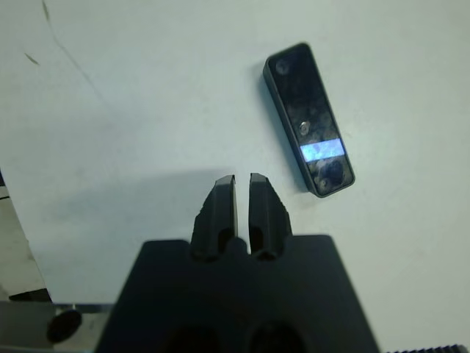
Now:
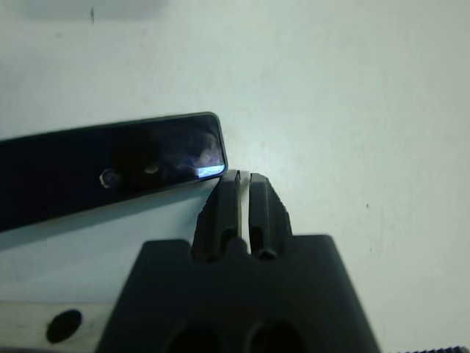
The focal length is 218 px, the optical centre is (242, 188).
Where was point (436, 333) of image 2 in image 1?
out of view
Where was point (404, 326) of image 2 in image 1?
out of view
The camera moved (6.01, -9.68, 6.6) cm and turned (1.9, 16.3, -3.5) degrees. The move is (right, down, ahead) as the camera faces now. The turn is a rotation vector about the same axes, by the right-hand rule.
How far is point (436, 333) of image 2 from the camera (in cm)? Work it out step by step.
Match in image 1: out of view, so can't triangulate
Depth ≈ 19.0 cm
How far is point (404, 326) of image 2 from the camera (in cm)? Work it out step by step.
Match in image 1: out of view, so can't triangulate
Depth ≈ 17.4 cm
